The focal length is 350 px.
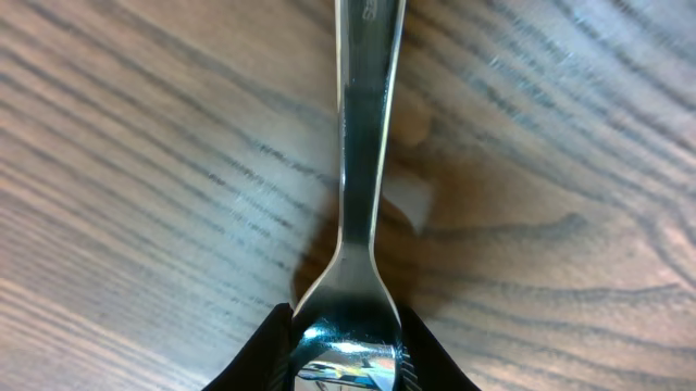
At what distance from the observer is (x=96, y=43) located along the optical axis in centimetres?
7.0

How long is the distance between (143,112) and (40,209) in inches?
1.97

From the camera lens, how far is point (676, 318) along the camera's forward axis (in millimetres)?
82

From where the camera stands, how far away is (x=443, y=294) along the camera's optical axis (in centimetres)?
9.0

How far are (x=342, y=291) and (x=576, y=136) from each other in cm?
5.8

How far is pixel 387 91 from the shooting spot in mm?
66

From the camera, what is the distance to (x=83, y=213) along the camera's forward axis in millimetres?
95

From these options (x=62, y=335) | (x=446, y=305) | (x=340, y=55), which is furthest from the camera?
(x=62, y=335)

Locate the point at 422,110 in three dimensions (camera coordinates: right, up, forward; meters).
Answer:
(0.014, 0.016, 0.067)

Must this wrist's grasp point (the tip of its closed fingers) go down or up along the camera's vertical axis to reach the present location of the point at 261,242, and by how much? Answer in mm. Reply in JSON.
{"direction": "up", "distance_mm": 22}

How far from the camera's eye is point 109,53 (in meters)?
0.071

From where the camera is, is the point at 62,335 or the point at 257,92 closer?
the point at 257,92

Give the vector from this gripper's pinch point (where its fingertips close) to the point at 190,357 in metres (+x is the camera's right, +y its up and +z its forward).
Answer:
(-0.054, -0.023, 0.027)

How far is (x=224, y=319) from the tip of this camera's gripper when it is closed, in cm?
4.0

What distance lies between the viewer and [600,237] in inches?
2.94

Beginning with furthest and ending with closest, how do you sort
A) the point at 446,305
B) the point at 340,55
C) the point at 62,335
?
1. the point at 62,335
2. the point at 446,305
3. the point at 340,55

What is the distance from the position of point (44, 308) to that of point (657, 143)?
0.178 m

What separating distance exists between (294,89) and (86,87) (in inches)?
1.83

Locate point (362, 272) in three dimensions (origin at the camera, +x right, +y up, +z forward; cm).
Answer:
(0.3, -1.8, 8.2)

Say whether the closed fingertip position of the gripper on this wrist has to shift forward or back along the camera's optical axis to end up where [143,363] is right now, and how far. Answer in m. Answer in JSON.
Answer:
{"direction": "forward", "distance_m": 0.034}

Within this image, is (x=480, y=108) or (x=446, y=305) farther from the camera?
(x=446, y=305)

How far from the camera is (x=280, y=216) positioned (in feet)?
0.278

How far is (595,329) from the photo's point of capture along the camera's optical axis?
88mm

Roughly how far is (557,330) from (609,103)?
0.059 meters

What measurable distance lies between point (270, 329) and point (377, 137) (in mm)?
47

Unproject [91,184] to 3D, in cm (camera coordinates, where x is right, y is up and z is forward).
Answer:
(-6.6, 0.3, 8.9)

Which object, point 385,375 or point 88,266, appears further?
point 88,266
